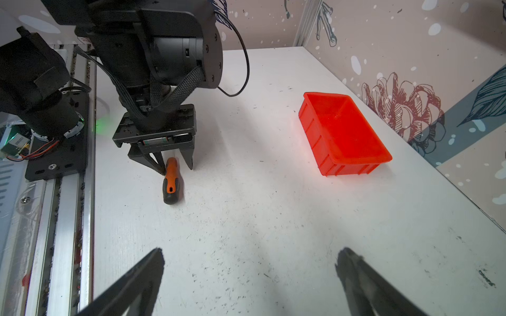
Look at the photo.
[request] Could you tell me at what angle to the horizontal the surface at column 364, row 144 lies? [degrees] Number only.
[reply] 86
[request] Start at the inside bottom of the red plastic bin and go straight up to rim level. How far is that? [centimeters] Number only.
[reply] 5.9
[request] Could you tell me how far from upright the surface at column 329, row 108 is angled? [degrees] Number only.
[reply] 3
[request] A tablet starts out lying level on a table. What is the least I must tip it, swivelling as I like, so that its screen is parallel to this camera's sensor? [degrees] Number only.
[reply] 37
